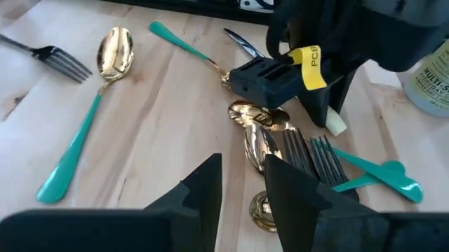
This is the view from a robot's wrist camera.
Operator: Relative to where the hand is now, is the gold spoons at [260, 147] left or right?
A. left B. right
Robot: B
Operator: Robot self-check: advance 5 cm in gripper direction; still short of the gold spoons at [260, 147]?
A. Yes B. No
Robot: A
